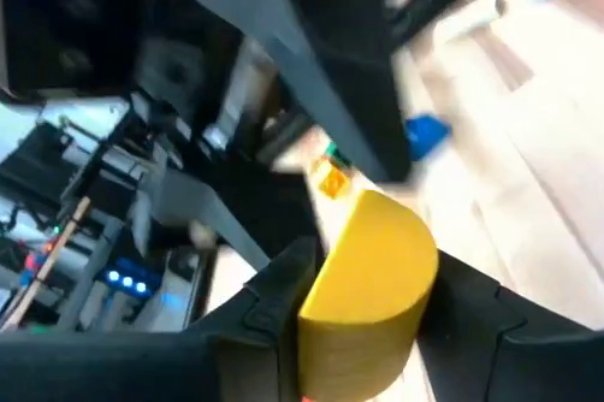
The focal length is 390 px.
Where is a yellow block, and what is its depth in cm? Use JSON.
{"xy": [362, 307], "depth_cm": 7.1}
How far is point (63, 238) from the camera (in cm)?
343.1
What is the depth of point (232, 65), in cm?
14.0
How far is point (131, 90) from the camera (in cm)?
14.6
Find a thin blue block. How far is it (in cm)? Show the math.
Position in the image: (427, 130)
Endpoints: (425, 114), (432, 149)
Size in the image = √((432 - 425)² + (149 - 114)²) = 36 px
Physical size ≈ 3.6 cm
Depth = focal length × physical size / size in the image = 390 × 3.6 / 36 = 39.0 cm
